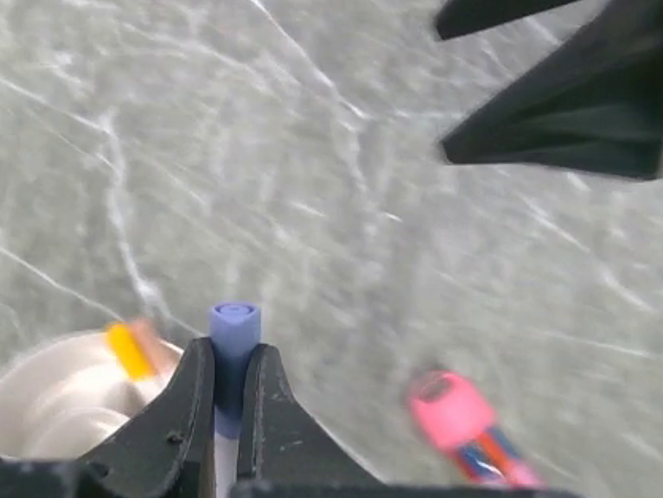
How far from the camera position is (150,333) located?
30.9 centimetres

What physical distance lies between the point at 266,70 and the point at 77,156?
0.538 feet

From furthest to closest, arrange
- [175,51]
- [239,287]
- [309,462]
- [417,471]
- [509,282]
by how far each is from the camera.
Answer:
1. [175,51]
2. [509,282]
3. [239,287]
4. [417,471]
5. [309,462]

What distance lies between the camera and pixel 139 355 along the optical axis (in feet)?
0.987

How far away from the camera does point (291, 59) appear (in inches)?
20.17

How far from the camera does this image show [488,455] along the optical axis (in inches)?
14.82

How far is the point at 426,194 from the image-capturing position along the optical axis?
483 mm

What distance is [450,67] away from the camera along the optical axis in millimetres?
531

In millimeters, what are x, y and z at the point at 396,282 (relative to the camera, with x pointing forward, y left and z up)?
(452, -45, -24)

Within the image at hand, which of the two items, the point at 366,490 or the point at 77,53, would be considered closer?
the point at 366,490

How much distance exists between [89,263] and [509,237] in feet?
1.006

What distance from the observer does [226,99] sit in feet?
1.607

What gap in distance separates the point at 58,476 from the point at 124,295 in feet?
1.336

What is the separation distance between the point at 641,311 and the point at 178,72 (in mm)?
393

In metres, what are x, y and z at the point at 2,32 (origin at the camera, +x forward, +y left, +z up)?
(0.484, 0.265, 0.175)

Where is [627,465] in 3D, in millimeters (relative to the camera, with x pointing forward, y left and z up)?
(426, -196, -144)

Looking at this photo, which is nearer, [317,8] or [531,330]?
[531,330]

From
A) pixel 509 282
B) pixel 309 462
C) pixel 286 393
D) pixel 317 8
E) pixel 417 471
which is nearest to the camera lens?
pixel 309 462

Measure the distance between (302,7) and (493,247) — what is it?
255 mm

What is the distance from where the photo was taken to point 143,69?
0.490m

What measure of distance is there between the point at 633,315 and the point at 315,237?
236 millimetres

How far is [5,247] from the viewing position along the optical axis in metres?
0.418

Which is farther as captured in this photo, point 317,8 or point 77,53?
point 317,8
